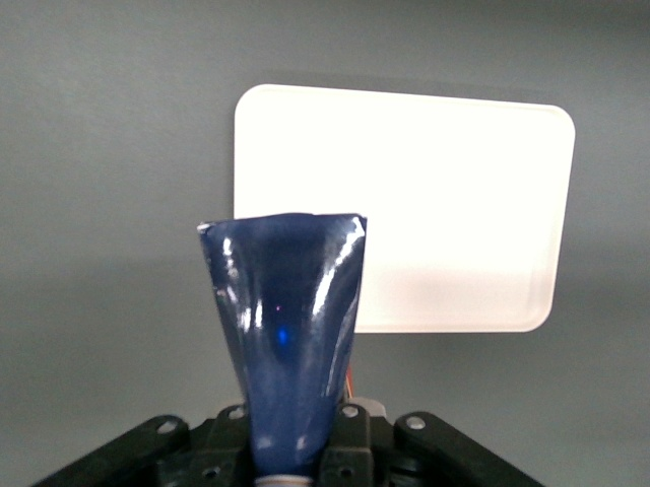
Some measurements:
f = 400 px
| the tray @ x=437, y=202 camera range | 41.4 cm |
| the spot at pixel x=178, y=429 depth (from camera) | 10.9 cm |
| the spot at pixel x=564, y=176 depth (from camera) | 42.4 cm |
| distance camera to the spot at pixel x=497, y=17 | 39.1 cm |
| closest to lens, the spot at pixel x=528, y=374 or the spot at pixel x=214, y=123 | the spot at pixel x=214, y=123 |
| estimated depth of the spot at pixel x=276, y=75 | 37.6 cm |
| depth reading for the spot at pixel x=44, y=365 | 39.5 cm |
